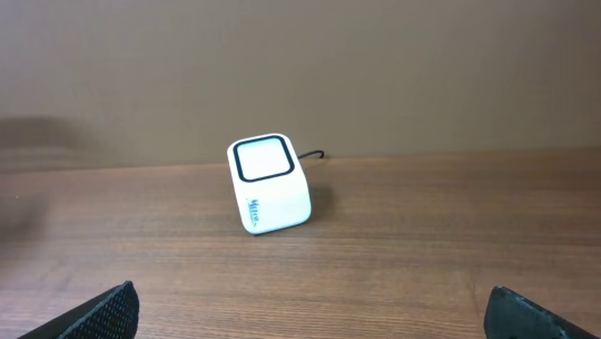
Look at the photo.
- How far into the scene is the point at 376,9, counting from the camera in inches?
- ~20.4 inches.
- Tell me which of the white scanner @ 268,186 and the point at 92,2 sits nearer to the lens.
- The white scanner @ 268,186.
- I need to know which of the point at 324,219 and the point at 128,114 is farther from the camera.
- The point at 128,114.
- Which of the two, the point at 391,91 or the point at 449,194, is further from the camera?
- The point at 391,91.
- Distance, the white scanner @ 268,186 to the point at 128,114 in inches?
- ~15.2 inches.
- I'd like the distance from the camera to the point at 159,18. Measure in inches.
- ~22.9 inches.
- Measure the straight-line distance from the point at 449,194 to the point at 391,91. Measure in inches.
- ~7.5 inches.
